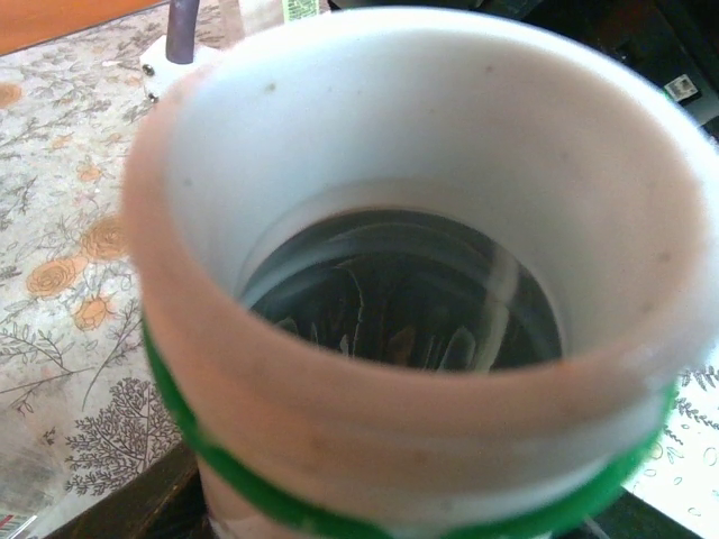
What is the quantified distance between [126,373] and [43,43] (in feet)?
1.221

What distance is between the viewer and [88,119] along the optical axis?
13.51 inches

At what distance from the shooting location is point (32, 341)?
231mm

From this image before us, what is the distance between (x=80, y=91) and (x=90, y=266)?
0.195m

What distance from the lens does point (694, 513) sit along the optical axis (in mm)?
195

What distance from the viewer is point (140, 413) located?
212 millimetres

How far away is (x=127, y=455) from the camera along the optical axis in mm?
201

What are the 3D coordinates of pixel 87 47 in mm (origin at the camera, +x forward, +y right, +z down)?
(405, -256, -207)

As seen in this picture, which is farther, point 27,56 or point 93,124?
point 27,56

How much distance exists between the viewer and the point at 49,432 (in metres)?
0.205

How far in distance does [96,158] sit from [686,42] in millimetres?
346

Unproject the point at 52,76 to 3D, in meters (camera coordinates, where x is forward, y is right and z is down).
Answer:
(0.376, -0.268, -0.167)

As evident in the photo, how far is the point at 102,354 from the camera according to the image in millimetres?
229

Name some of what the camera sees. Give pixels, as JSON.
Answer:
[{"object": "white bottle", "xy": [416, 281]}]

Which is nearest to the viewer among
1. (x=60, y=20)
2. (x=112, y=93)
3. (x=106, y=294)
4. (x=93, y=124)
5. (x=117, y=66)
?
(x=106, y=294)

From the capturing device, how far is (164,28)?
43.1 centimetres

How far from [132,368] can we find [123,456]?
0.144 feet

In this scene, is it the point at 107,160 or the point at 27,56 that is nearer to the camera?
the point at 107,160
